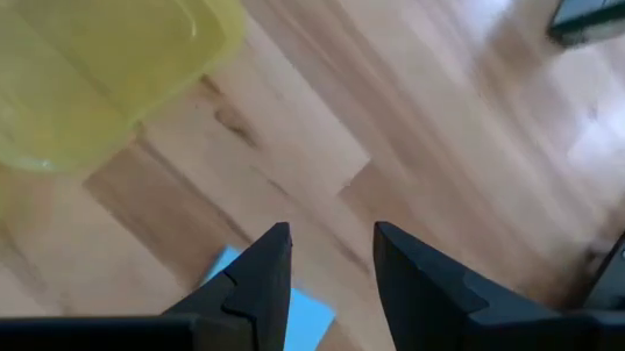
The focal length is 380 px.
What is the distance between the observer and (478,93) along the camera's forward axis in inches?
10.89

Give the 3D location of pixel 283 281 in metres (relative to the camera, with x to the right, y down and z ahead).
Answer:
(-0.007, 0.024, 0.084)

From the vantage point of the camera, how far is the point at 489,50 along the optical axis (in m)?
0.282

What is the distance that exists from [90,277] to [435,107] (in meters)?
0.234

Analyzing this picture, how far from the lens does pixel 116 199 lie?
0.194m

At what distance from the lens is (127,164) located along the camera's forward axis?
197 millimetres

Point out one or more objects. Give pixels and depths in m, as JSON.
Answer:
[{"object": "light-blue notepad", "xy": [300, 310], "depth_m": 0.220}]

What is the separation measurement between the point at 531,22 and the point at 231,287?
0.328m

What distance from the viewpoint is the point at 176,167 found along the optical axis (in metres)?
0.205

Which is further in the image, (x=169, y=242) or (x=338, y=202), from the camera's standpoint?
(x=338, y=202)

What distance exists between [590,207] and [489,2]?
7.12 inches

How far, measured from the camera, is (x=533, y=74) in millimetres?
295

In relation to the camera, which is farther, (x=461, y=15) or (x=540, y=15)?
(x=540, y=15)

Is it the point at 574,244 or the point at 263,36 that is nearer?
the point at 263,36

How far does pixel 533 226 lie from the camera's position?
285 millimetres

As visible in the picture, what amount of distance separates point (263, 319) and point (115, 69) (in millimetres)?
183

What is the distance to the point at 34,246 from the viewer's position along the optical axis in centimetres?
18.1

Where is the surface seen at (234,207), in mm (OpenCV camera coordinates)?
(-44, 18, 214)
